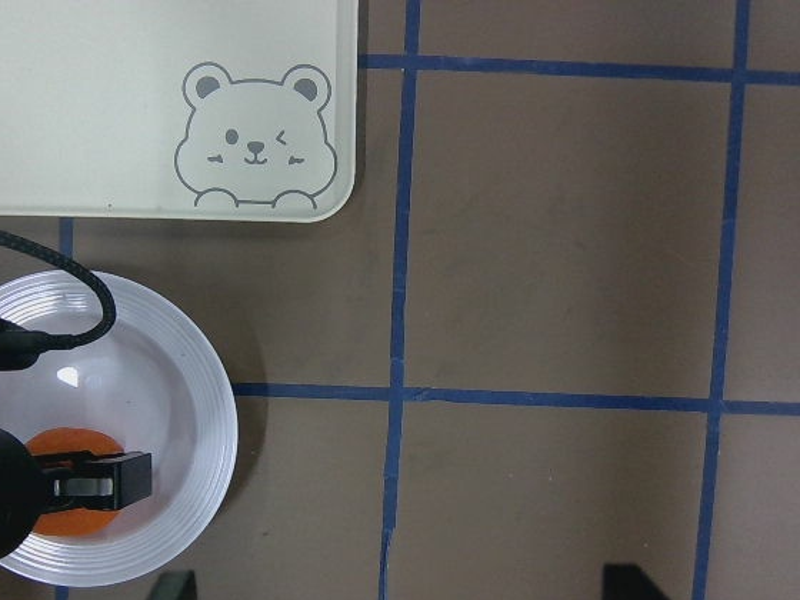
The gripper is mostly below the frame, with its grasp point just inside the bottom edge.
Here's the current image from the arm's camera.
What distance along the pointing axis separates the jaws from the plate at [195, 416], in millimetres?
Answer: Around 308 mm forward.
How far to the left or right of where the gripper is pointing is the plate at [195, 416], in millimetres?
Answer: It's 120 mm to the left.
